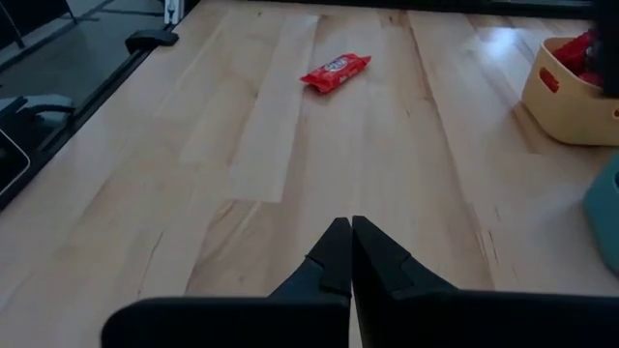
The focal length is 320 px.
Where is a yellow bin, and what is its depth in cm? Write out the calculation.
Location: (576, 115)
Endpoints: (539, 123), (592, 85)
Size in the image = √((592 − 539)² + (123 − 85)²) = 65 px
Actual size ≈ 5.2 cm
Depth = focal length × actual size ÷ size in the image = 320 × 5.2 ÷ 65 = 25.6 cm
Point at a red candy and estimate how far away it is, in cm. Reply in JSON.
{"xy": [332, 73], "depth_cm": 34.0}
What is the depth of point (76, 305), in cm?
17.9
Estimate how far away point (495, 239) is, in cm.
21.5
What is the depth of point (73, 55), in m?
2.08
